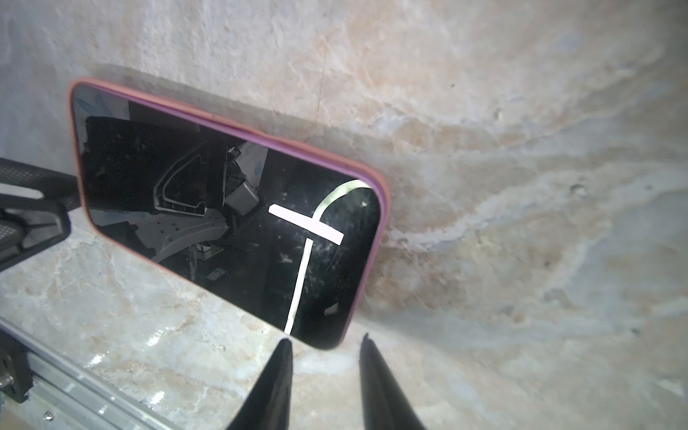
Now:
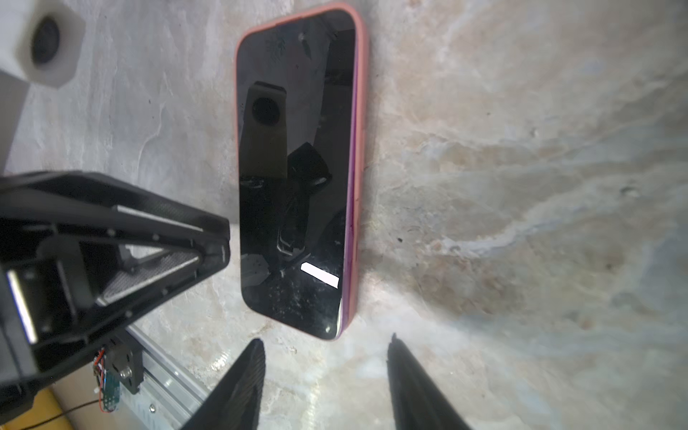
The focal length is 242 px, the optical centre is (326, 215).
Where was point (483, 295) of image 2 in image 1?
[428, 290]
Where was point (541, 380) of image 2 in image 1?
[471, 369]
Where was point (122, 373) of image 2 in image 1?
[0, 379]
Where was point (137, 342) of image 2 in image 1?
[18, 342]
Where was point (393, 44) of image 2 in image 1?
out of view
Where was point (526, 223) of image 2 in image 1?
[478, 217]
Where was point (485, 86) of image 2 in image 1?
[453, 49]
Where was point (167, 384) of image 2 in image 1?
[68, 388]
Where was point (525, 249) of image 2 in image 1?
[473, 244]
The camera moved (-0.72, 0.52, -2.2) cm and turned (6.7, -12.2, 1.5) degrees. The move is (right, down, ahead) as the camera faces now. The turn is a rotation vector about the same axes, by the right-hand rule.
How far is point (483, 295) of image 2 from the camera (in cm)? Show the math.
Match in image 1: (428, 290)
Lens distortion: small
With the camera's turn undone = (428, 290) rotated by (-6.7, 12.2, -1.5) degrees = (506, 331)
Parallax in y = 331 - 295 = 36 px
Pixels from centre = 331 - 215 = 116 px
Depth = (focal length * move down - pixels from centre * move ahead) / parallax = (242 * 0.52 - 116 * (-2.2)) / 36 = (125.84 - (-255.2)) / 36 = 381.04 / 36 = 10.6 cm
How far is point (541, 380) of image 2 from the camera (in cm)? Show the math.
Match in image 1: (471, 369)
Lens distortion: small, but non-square pixels can throw off triangulation
Estimated depth ~ 10.1 cm
